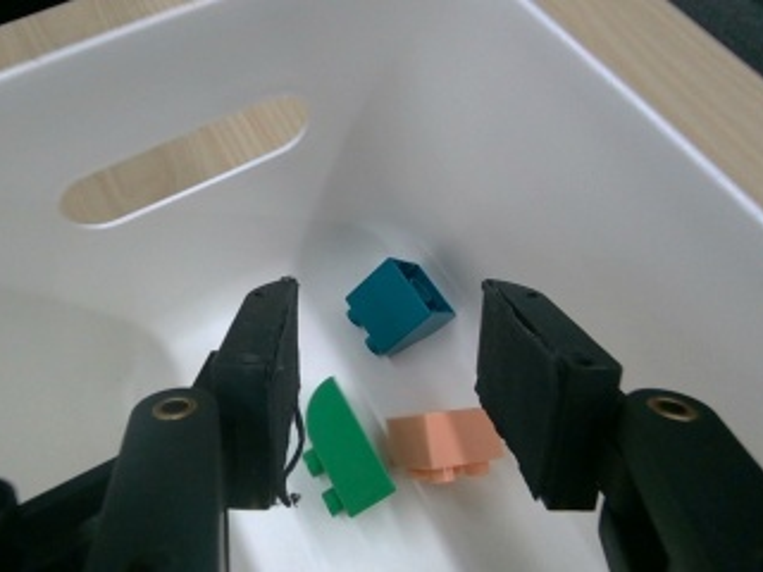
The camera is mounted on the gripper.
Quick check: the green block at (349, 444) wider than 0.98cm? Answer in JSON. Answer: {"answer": true}
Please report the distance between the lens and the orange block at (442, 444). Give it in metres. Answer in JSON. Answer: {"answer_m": 0.191}
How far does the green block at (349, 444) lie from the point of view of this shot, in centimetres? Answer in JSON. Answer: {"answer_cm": 20.4}
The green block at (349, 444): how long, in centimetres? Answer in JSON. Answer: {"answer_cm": 4.7}
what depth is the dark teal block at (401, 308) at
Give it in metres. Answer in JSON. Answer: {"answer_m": 0.218}
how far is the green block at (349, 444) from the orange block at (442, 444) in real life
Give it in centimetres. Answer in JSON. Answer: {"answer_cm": 3.7}
